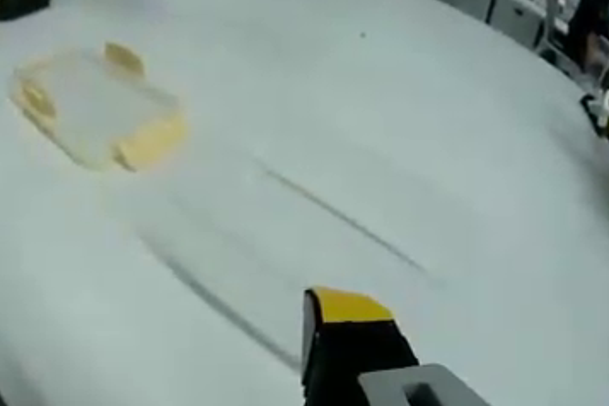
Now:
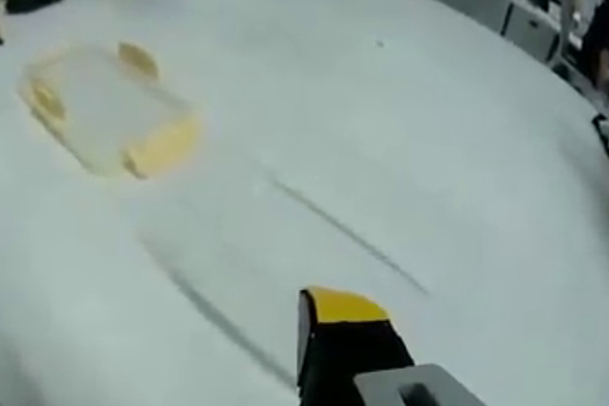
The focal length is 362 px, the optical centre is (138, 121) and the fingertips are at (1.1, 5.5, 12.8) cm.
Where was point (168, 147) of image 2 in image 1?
[157, 141]
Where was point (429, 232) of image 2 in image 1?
[423, 216]
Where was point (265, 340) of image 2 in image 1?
[265, 323]
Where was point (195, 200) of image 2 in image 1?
[186, 190]
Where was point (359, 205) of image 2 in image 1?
[351, 192]
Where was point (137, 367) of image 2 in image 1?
[136, 355]
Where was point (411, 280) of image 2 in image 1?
[408, 260]
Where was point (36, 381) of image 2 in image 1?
[38, 383]
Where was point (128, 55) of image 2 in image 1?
[115, 55]
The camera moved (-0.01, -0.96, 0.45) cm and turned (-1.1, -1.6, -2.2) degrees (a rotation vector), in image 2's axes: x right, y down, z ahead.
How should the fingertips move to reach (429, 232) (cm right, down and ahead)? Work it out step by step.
Match in image 1: (423, 216)
Lens distortion: too large to triangulate
Estimated depth ≈ 20.1 cm
Right of the camera ≈ 22.3 cm
Down from the camera ≈ 8.5 cm
From the fingertips = (right, down, depth) - fingertips = (22.3, 8.5, 20.1) - (1.1, 5.5, 12.8) = (21.2, 3.0, 7.3) cm
Would closing now pinch that exact spot? no
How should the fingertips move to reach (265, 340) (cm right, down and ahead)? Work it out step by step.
Match in image 1: (265, 323)
Lens distortion: too large to triangulate
Estimated depth ≈ 16.2 cm
Right of the camera ≈ 6.9 cm
Down from the camera ≈ 11.9 cm
From the fingertips = (right, down, depth) - fingertips = (6.9, 11.9, 16.2) - (1.1, 5.5, 12.8) = (5.8, 6.4, 3.4) cm
Would closing now pinch that exact spot? no
